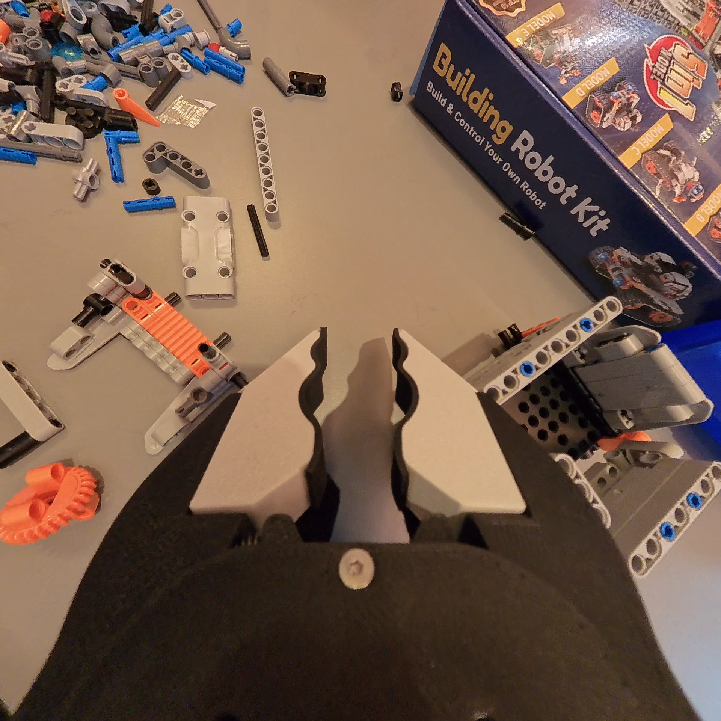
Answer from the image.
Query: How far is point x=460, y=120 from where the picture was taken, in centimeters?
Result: 19.2
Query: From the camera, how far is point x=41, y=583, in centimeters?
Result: 12.2
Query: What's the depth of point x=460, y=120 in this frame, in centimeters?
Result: 19.2
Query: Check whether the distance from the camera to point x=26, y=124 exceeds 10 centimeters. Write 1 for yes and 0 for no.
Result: 1
